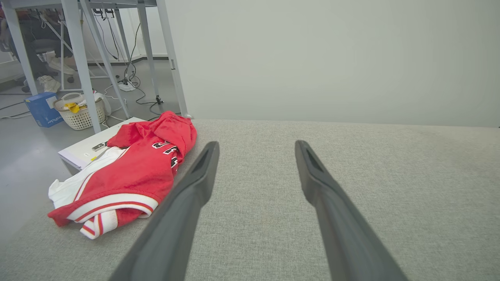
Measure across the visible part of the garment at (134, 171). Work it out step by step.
Actual size ≈ 20.0 cm
Edge pixels: (83, 233), (180, 116)
Size in the image = √((180 - 83)² + (233 - 116)²) = 152 px
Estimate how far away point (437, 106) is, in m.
0.555
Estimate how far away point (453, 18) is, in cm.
44.0
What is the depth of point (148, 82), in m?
1.843
